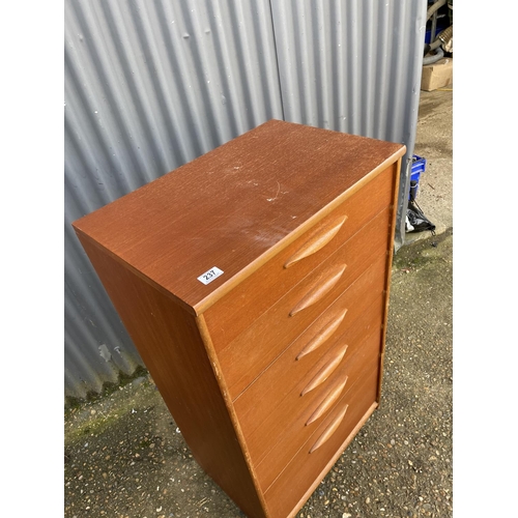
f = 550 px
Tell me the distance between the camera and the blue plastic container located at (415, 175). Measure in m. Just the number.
2.38
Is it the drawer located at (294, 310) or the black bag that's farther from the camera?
black bag
